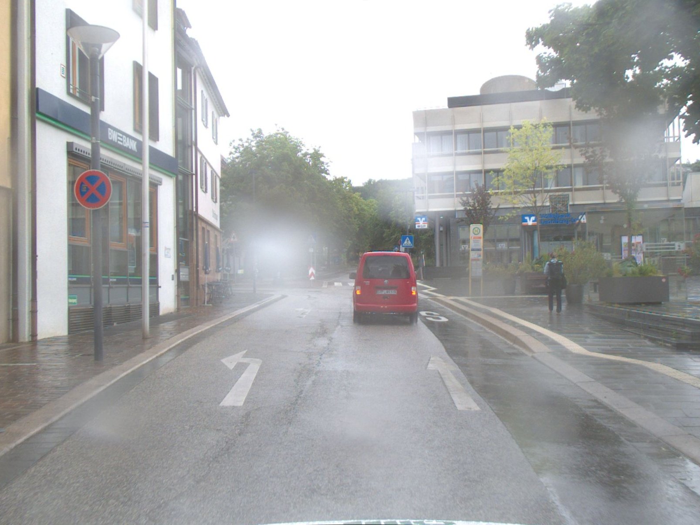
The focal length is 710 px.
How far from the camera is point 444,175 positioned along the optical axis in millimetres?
64289

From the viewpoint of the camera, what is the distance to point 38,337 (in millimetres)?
14004

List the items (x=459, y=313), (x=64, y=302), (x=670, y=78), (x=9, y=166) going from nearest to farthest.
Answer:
(x=670, y=78) → (x=9, y=166) → (x=64, y=302) → (x=459, y=313)

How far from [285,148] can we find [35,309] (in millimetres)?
49306

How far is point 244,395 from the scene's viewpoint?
8.24 meters

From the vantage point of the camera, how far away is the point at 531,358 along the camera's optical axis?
11824mm

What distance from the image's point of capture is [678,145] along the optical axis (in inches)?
2268

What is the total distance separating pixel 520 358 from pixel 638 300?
928 centimetres

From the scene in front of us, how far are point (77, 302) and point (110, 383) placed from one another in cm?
734

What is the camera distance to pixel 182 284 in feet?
83.8

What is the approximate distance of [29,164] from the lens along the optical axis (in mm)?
13931

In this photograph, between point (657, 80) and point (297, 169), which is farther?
point (297, 169)

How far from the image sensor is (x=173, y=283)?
21.7m

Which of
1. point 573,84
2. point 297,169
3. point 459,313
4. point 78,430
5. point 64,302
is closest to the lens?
point 78,430

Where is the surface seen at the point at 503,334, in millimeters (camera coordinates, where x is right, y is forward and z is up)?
(3482, 15987, -1561)

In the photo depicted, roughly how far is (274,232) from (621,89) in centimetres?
4012

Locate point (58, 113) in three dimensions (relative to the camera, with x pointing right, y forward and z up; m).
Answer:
(-6.04, 14.73, 2.95)

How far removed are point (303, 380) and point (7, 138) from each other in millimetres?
8137

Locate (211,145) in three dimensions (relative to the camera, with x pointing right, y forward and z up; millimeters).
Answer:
(-6024, 30910, 4895)

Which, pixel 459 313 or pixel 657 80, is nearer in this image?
pixel 657 80

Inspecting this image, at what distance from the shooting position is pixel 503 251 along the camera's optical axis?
57.3m

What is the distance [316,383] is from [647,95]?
20.4 ft

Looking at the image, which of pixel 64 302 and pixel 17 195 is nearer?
pixel 17 195
